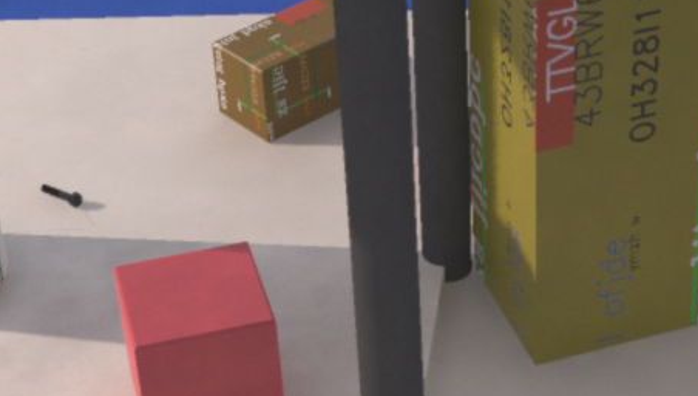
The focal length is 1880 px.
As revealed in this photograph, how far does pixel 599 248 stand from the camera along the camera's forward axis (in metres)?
0.720

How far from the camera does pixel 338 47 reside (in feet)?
1.785

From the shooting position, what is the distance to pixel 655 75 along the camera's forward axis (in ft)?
2.241

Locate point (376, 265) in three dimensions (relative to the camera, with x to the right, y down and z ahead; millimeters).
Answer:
(8, 21, 582)

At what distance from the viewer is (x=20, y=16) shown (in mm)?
2913

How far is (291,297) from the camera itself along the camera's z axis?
0.776 metres

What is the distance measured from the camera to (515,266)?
2.432ft

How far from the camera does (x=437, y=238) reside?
78.0 centimetres

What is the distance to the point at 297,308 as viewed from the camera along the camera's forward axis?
77.0cm

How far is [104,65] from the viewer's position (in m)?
0.955

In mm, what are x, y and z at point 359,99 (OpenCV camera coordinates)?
(3, -29, 548)
